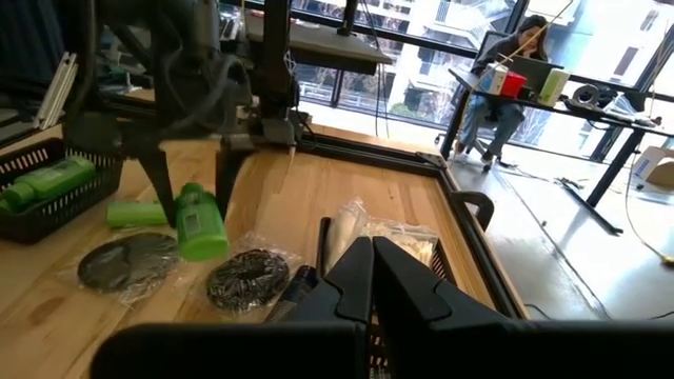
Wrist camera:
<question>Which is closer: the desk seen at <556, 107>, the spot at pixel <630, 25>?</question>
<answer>the desk seen at <556, 107></answer>
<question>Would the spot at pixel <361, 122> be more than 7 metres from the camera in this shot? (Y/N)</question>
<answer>N</answer>
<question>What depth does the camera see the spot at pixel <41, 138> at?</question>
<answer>around 0.55 metres</answer>
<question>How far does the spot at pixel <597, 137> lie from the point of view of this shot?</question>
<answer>around 3.54 metres</answer>
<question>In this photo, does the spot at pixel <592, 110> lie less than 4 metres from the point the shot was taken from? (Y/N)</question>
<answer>Y</answer>
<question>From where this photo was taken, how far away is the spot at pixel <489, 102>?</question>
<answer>around 2.53 metres</answer>
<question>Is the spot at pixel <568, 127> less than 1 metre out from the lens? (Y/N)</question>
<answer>N</answer>
